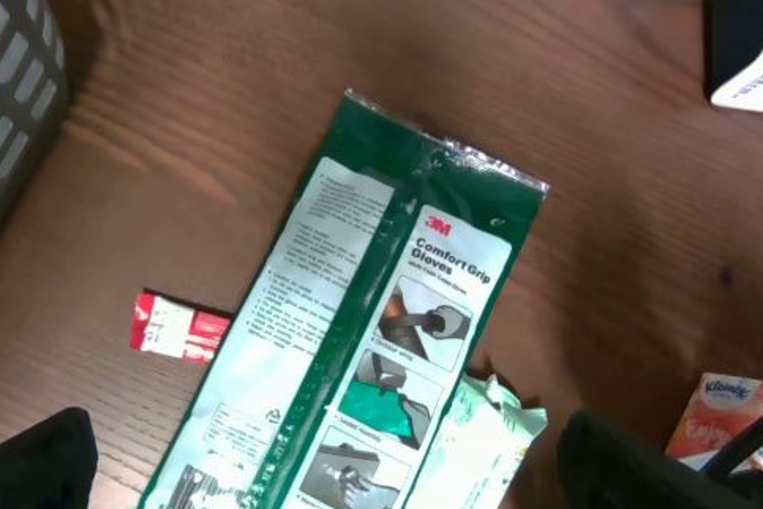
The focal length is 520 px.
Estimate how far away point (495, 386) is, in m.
0.308
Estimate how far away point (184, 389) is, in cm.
30.5
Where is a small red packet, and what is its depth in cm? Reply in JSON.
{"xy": [180, 329], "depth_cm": 30.4}
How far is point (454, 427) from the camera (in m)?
0.294
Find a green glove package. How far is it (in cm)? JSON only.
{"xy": [293, 463], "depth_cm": 28.3}
